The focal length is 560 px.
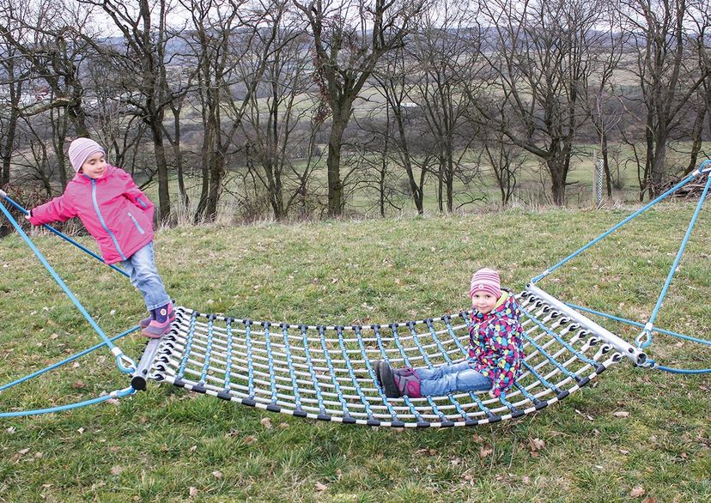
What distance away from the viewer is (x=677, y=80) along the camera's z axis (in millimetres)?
18750

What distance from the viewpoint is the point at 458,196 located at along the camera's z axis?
2505 cm

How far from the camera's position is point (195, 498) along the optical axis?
310cm

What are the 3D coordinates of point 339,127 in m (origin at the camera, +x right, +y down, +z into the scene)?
(-0.55, -4.27, 19.14)

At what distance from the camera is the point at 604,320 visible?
540 cm

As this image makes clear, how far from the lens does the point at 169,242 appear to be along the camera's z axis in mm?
8758

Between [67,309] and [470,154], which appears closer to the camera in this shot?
[67,309]

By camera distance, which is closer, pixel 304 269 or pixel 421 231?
pixel 304 269

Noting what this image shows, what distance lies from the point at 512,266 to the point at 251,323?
3725mm

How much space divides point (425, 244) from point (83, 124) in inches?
490

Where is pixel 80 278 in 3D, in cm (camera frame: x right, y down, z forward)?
(-348, 34, 704)

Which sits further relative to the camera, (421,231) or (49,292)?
(421,231)

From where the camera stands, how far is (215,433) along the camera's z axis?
3.72m

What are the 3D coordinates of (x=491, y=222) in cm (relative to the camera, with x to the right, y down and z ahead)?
(230, -49, 941)

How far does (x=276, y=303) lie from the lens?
6.16m

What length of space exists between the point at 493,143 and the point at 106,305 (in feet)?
64.7

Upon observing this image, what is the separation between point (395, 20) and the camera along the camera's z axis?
1822cm

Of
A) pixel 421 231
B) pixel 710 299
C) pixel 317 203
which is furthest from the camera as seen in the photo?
pixel 317 203

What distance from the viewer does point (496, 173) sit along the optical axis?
23812 mm

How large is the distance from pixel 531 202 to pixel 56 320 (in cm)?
1093

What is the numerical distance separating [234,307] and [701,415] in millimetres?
4337

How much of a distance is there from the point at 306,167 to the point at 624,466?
19.2 metres

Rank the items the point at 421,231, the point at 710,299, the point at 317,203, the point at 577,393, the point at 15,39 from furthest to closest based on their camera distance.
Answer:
the point at 317,203, the point at 15,39, the point at 421,231, the point at 710,299, the point at 577,393
